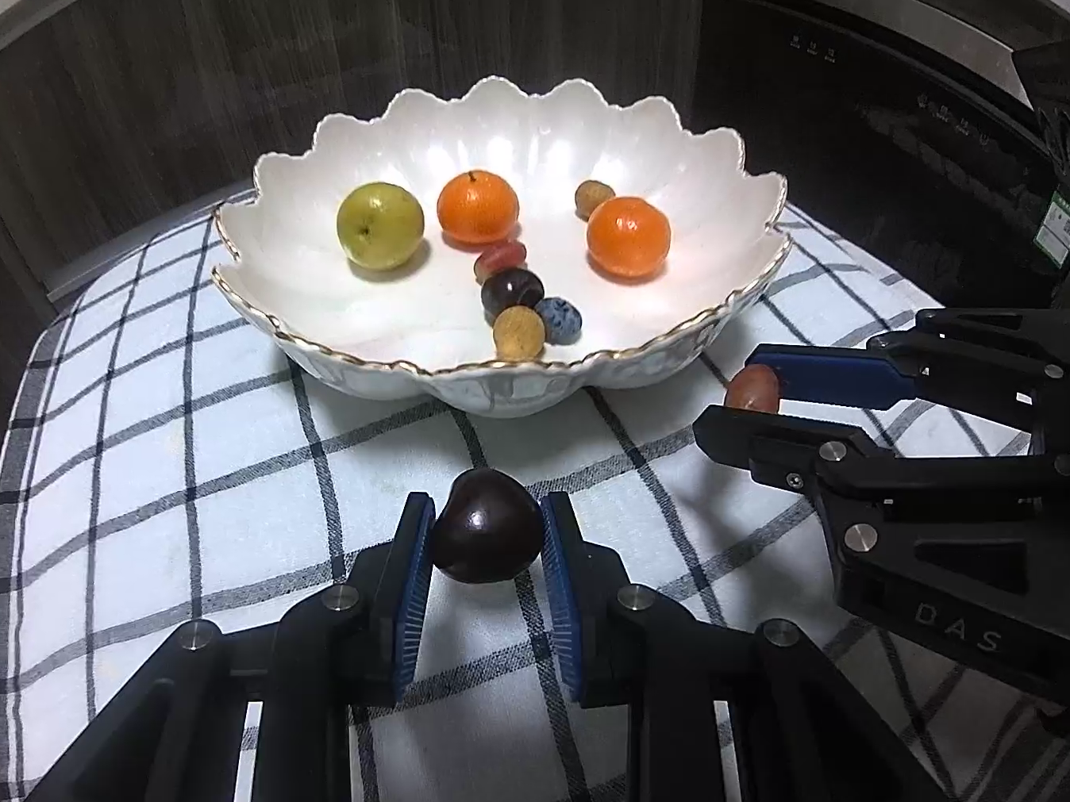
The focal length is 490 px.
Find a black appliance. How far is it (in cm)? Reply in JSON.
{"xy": [849, 106], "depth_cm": 39.3}
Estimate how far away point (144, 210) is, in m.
0.464
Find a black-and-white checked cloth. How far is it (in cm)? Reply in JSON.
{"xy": [175, 463], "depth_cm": 19.2}
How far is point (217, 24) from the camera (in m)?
0.357
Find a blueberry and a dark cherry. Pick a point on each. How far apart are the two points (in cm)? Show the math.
Blueberry: at (560, 320), depth: about 21.0 cm
Dark cherry: at (488, 536), depth: about 10.6 cm
Difference in the image plane: about 6.9 cm
Depth difference = 21.0 - 10.6 = 10.4 cm
Total distance = sqrt(difference in the image plane^2 + depth difference^2) = sqrt(6.9^2 + 10.4^2) = 12.5 cm
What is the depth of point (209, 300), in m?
0.268
